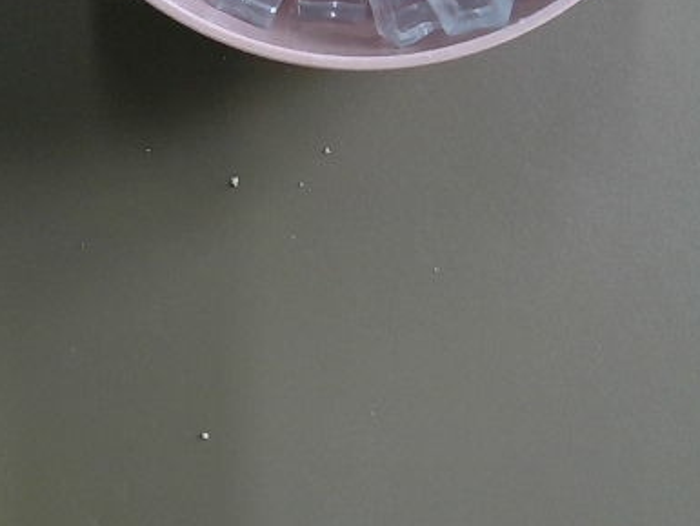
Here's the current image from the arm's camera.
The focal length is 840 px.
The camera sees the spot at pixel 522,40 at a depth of 31.5 cm.
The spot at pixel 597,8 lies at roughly 31.3 cm from the camera.
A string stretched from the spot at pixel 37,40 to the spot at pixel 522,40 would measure 18.5 cm.
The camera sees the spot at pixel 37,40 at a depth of 32.0 cm.
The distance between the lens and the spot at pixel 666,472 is 33.5 cm.
